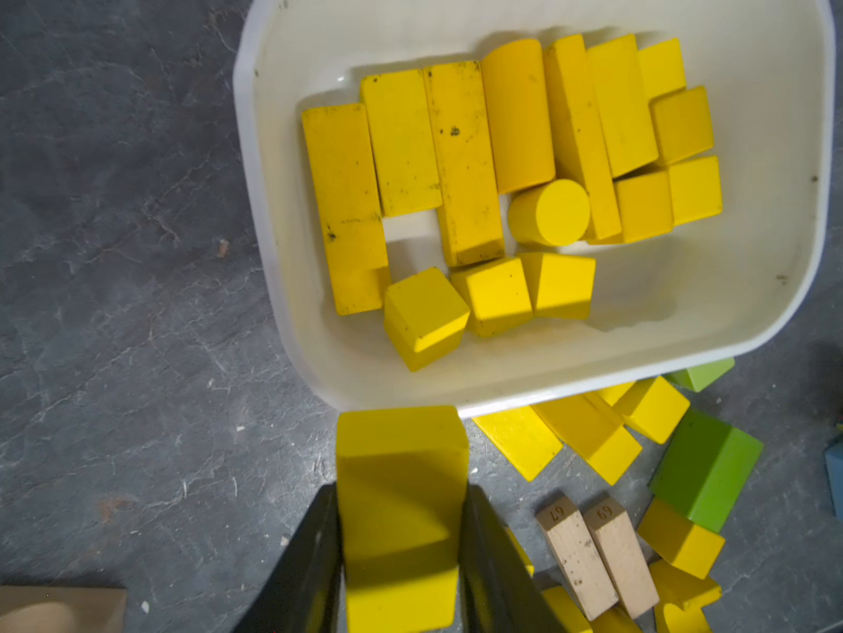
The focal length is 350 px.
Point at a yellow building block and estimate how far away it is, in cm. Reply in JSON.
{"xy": [395, 102], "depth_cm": 16.6}
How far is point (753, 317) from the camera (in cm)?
16.7
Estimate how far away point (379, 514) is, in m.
0.082
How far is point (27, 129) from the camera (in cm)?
15.7
